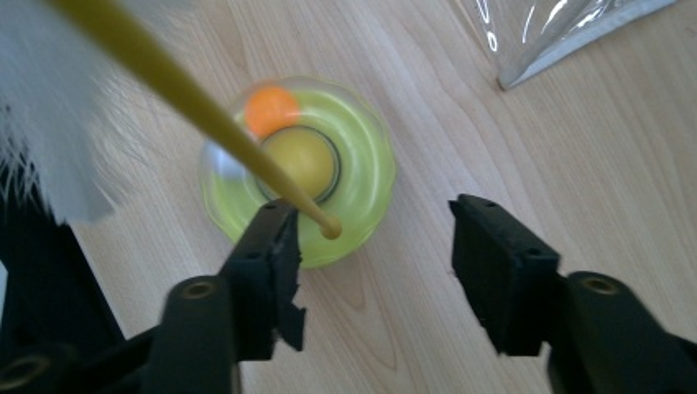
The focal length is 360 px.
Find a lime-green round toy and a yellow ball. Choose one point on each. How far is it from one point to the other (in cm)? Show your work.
Lime-green round toy: pixel (334, 114), depth ≈ 15.7 cm
Yellow ball: pixel (298, 148), depth ≈ 15.1 cm
Offset in the image plane ≈ 2.2 cm
Depth offset = 15.7 − 15.1 = 0.6 cm
Straight-line distance = √(offset in the image plane² + depth offset²) = √(2.2² + 0.6²) = 2.3 cm
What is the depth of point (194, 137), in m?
0.20
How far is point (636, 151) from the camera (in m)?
0.24
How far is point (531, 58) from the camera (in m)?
0.20
